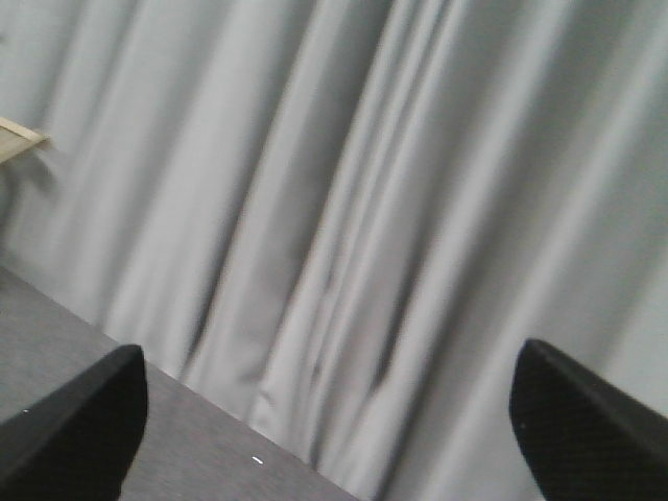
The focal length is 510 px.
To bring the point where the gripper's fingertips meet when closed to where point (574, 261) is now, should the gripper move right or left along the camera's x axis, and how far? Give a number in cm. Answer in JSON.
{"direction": "right", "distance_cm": 23.6}

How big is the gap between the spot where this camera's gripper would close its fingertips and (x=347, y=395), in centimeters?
54.7

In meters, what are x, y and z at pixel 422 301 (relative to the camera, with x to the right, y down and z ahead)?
(0.097, 0.070, 0.585)

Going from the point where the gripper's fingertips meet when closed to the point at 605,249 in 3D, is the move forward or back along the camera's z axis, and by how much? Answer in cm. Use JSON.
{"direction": "forward", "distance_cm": 39.2}

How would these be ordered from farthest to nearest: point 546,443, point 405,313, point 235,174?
point 235,174
point 405,313
point 546,443

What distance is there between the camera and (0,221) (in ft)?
3.09

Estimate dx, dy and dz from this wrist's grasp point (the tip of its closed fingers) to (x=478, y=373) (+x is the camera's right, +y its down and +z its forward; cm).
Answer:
(15.3, 11.4, 44.4)

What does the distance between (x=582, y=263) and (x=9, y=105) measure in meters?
0.96

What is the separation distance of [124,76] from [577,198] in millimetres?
668

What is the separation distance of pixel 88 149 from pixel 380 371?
58.0cm

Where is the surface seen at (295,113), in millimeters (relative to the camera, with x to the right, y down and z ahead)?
(-54, -161, 652)

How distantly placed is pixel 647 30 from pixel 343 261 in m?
0.39

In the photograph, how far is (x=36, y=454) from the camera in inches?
2.91

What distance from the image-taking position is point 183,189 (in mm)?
791

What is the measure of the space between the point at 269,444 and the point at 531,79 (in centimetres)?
54.3

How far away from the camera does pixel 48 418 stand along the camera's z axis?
0.08 meters

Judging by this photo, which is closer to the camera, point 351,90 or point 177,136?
point 351,90

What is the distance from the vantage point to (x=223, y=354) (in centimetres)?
70.6

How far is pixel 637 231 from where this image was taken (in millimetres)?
501

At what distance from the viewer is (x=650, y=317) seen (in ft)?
1.64

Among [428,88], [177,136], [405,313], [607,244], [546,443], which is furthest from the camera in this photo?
[177,136]

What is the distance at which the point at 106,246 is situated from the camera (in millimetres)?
820

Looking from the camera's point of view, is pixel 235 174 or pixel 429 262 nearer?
pixel 429 262

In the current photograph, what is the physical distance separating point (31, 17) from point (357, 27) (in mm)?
641

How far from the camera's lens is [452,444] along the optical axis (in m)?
0.57

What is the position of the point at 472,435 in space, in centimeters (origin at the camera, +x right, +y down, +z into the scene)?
(14.6, 21.3, 55.7)

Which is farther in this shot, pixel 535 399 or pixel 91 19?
pixel 91 19
